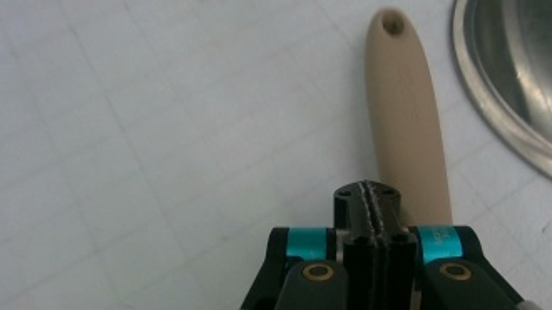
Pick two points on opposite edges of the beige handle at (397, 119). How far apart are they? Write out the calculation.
Physical span ≈ 2.2 cm
Endpoints: (372, 123), (436, 113)
Span in the image = √((436 − 372)² + (123 − 113)²) = 65 px
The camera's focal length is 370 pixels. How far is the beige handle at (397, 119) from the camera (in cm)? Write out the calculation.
Distance = focal length × physical span ÷ span in the image = 370 × 2.2 ÷ 65 = 12.5 cm
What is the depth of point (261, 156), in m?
0.131
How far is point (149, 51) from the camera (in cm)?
14.8
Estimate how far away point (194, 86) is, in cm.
14.2
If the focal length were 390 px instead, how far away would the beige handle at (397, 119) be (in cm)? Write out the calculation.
Distance = focal length × physical span ÷ span in the image = 390 × 2.2 ÷ 65 = 13.2 cm
